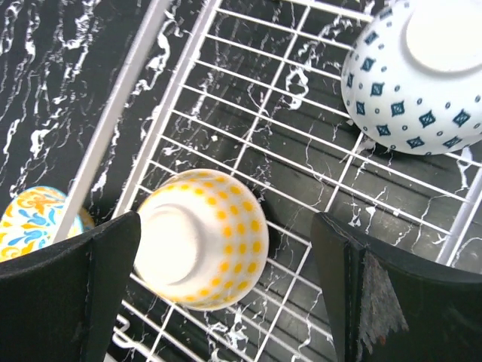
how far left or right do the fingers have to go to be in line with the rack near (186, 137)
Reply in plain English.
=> Should be 5.0 centimeters left.
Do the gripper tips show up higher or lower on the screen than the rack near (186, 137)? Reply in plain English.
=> In the image, the gripper tips appear lower than the rack near (186, 137).
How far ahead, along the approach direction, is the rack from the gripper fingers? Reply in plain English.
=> It's 16.6 centimeters.
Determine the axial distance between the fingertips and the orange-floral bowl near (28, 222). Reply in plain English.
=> I'd say 10.5 centimeters.
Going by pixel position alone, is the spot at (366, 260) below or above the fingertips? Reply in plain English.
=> In the photo, the spot at (366, 260) is below the fingertips.
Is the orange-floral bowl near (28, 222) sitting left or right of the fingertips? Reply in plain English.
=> Confirmed: left.
